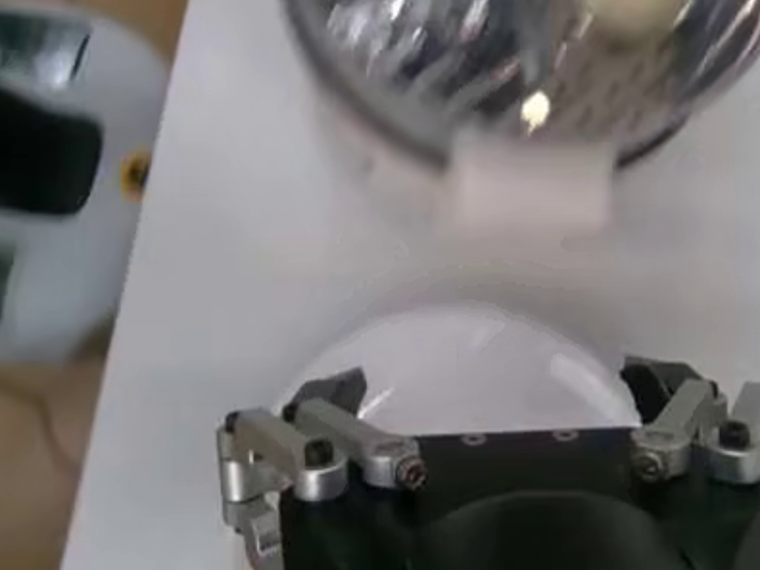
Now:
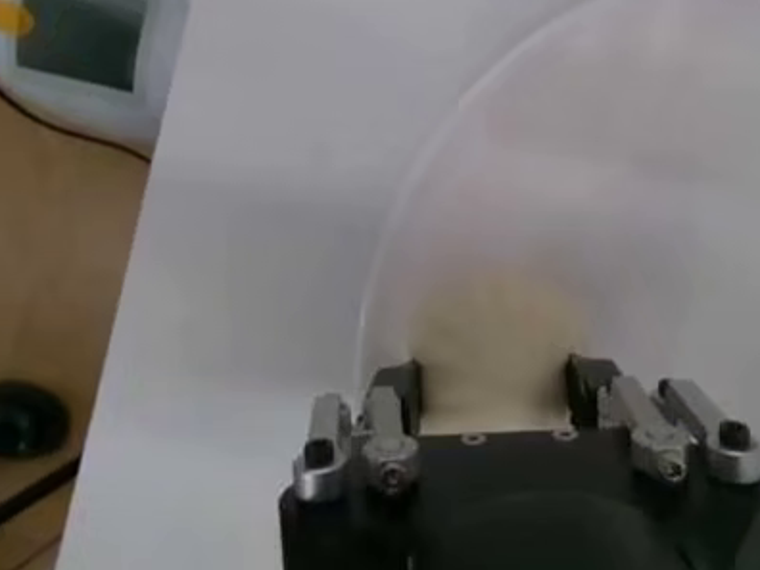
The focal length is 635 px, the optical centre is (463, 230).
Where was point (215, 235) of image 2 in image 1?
[128, 491]
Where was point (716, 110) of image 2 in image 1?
[410, 381]
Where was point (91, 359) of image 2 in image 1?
out of view
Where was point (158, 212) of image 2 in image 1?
[89, 482]
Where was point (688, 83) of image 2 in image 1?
[393, 370]
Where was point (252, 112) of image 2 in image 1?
[148, 412]
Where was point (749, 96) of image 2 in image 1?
[426, 372]
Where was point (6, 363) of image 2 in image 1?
out of view
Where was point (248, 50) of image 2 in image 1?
[143, 375]
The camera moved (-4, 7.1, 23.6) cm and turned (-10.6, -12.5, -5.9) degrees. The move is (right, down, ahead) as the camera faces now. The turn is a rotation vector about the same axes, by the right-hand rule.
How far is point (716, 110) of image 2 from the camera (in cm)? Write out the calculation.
Match in image 1: (410, 381)
Lens distortion: small
Without the rotation = (410, 381) rotated by (10.6, 12.5, 5.9) degrees = (540, 262)
Disparity in x = 540 - 716 = -176 px
Pixels from centre = 540 - 463 = 77 px
Depth = (focal length × move right - pixels from centre × move ahead) / disparity = (635 × (-4) - 77 × 23.6) / (-176) = (-2540 - 1817.2) / (-176) = -4357.2 / (-176) = 24.8 cm
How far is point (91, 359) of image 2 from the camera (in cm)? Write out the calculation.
Match in image 1: out of view, so can't triangulate
Depth by eye ≈ 101.0 cm
